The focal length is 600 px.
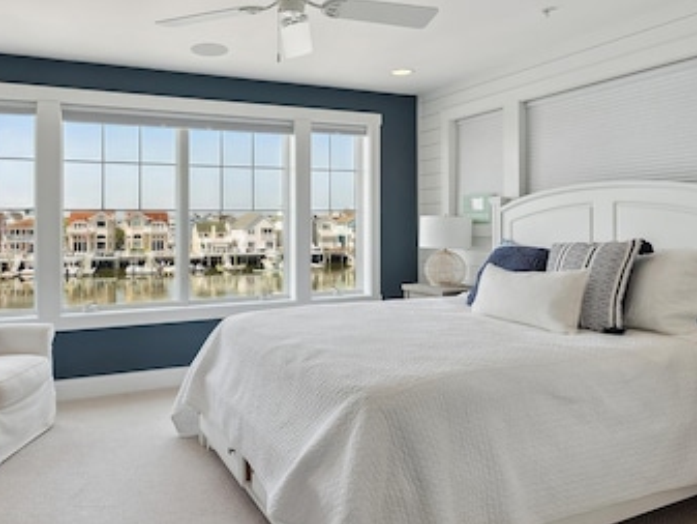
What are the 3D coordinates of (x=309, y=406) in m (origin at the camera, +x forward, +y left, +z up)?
(2.12, 0.15, -0.50)

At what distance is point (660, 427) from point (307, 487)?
1.42 meters

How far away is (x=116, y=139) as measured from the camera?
4.24 m

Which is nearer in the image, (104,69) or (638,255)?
(638,255)

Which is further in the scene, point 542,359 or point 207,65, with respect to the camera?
point 207,65

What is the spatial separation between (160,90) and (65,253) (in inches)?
55.3

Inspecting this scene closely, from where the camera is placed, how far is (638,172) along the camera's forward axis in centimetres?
375

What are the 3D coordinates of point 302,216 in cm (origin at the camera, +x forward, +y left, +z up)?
(498, 40, 39)

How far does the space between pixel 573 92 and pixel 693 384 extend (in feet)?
7.11

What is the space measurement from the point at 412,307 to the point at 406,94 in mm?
2526

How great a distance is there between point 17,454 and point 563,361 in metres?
2.71

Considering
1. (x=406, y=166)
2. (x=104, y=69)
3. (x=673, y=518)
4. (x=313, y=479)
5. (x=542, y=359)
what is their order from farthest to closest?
(x=406, y=166), (x=104, y=69), (x=673, y=518), (x=542, y=359), (x=313, y=479)

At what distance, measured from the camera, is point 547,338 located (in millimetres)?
2683

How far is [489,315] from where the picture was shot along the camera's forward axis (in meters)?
3.24

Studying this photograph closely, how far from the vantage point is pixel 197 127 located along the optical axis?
4.49 metres

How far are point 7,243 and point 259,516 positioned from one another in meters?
2.72

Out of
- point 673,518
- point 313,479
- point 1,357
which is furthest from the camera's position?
point 1,357

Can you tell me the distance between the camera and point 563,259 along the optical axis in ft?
11.0

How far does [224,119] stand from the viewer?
455 centimetres

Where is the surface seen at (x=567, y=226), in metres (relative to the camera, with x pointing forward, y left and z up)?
(4.01, -1.37, 0.24)

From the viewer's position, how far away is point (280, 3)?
2473 millimetres

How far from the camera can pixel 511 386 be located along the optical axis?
2.15 m

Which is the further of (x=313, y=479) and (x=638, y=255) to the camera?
(x=638, y=255)
